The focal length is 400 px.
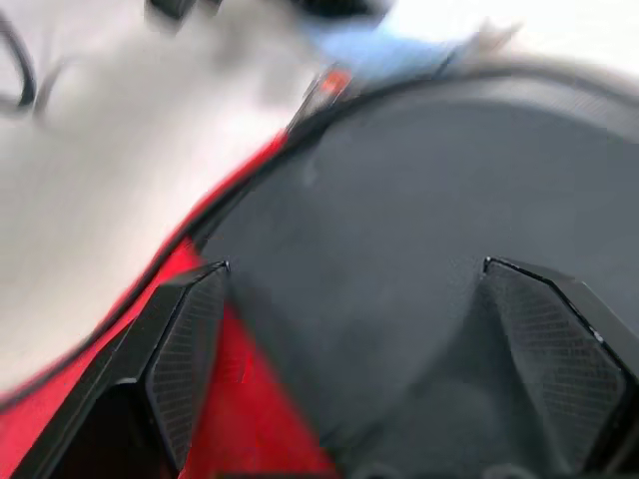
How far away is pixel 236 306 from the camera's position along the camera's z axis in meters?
0.107

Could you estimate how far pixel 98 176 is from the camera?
166 mm

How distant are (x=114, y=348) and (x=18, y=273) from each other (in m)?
0.107

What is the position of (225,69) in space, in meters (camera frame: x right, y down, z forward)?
(-0.044, -0.083, 0.191)

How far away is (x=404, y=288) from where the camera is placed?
4.25 inches

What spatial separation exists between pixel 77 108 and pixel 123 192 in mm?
64

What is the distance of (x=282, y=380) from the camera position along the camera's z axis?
98 mm

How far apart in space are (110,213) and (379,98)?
112mm

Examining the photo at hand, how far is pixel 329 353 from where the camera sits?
10.1cm

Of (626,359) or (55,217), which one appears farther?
(55,217)

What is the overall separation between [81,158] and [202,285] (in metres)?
0.125

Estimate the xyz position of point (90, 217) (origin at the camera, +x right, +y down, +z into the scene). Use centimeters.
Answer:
(-8.8, -0.9, 15.4)

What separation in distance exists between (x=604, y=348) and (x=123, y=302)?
0.419 ft

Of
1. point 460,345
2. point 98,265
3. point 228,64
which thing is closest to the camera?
point 460,345

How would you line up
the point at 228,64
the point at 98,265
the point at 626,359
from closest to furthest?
the point at 626,359
the point at 98,265
the point at 228,64

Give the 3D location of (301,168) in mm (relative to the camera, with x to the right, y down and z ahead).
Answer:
(-4, -23, 130)

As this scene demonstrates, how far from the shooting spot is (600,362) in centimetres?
6.4

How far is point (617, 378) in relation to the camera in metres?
0.061

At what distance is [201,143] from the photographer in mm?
170

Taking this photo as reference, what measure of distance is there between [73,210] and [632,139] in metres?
0.203

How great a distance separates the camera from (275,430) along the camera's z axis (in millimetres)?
93

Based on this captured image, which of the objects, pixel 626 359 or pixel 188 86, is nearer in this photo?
pixel 626 359
